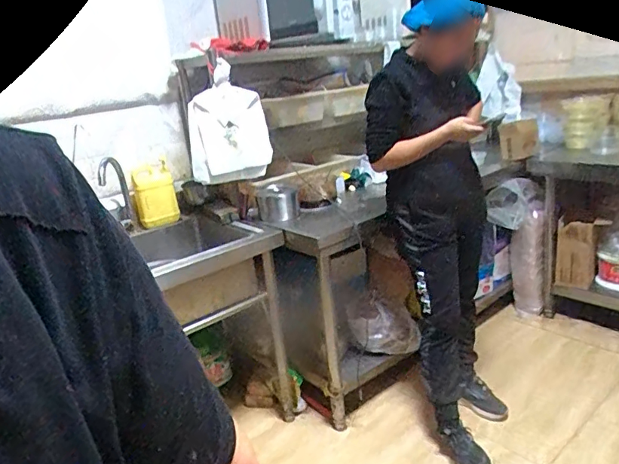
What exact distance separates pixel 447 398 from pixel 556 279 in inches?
33.65

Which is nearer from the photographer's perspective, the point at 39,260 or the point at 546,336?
the point at 39,260

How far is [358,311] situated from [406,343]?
0.757ft

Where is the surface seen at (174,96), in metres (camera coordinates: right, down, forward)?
(-0.513, -0.514, 1.843)

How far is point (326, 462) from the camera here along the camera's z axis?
1.749 m

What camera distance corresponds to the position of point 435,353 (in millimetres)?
1863

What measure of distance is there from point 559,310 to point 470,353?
74.1 cm

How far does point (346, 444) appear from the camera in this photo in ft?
5.937

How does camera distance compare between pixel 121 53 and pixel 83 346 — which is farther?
pixel 121 53

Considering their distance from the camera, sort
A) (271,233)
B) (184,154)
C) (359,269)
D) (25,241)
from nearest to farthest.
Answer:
(25,241)
(271,233)
(184,154)
(359,269)

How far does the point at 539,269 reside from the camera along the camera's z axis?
7.448 feet

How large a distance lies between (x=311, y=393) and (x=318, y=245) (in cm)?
69.5

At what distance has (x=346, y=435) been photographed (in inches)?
72.63

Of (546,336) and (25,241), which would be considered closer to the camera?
(25,241)

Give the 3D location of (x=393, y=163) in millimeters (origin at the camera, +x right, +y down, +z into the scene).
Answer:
(308, -251, 1768)

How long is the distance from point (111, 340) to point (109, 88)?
1.882m

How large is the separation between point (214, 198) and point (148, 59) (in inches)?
23.19

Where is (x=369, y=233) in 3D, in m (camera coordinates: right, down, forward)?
(0.247, 0.005, 2.013)

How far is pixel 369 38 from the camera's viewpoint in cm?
214.9

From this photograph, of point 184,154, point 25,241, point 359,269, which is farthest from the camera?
point 359,269

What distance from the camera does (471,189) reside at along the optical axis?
1.677m

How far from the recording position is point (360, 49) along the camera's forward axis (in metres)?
2.000

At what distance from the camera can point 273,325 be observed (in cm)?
177.4
